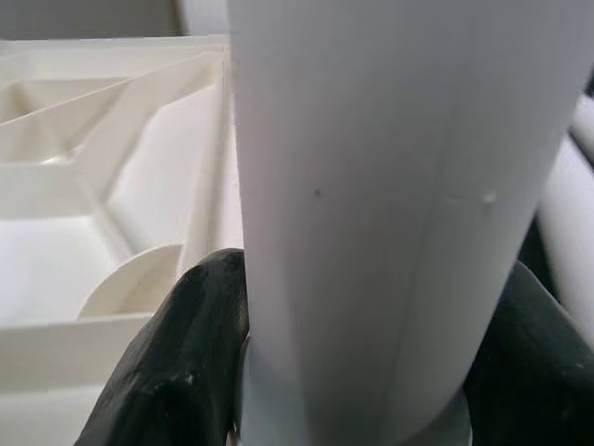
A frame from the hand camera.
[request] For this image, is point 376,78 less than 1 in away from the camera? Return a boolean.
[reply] False
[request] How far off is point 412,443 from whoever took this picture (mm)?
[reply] The camera is 62 mm from point 412,443.
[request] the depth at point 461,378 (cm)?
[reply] The camera is 6.0 cm from point 461,378.
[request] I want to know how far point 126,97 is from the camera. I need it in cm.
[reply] It's about 33.9 cm away.
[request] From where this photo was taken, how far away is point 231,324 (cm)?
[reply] 6.6 cm, roughly.
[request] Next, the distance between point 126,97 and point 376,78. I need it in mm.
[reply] Estimated: 343 mm.
